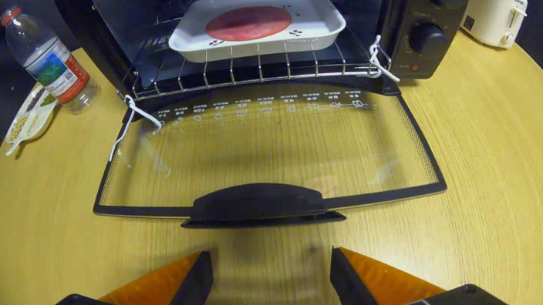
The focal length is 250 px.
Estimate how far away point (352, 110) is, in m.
0.23
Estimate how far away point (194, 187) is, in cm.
20.8
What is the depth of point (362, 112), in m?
0.23
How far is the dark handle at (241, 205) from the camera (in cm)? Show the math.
True span ≈ 9.9 cm
Opposite edges: (191, 207), (325, 202)
Span in pixels = sqrt((325 - 191)^2 + (207 - 202)^2) = 134 px
Distance = focal length * true span / span in pixels = 250 * 9.9 / 134 = 18.5 cm
